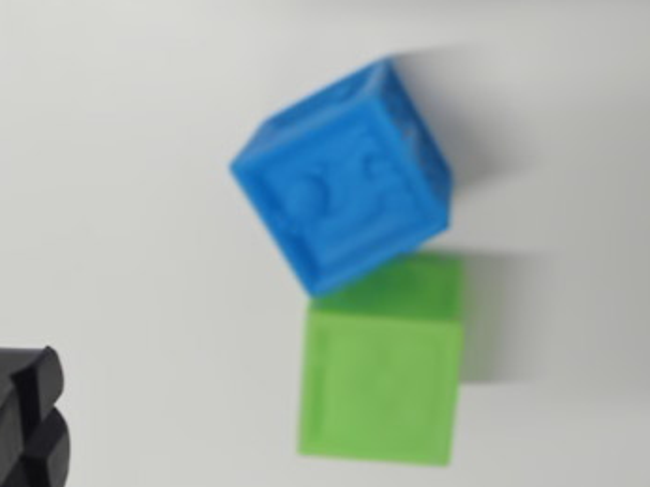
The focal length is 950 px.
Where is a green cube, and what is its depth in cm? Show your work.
Location: (384, 336)
Endpoints: (306, 352), (460, 361)
Apparent span = √((460 - 306)² + (361 - 352)²) = 154 px
Real span ≈ 5.2 cm
Depth = focal length × real span / apparent span = 950 × 5.2 / 154 = 32.1 cm
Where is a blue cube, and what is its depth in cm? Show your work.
Location: (343, 173)
Endpoints: (267, 224), (430, 135)
Apparent span = √((430 - 267)² + (224 - 135)²) = 186 px
Real span ≈ 6.5 cm
Depth = focal length × real span / apparent span = 950 × 6.5 / 186 = 33.2 cm
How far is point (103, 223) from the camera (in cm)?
36.4
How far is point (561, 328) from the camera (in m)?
0.37
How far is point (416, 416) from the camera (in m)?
0.33
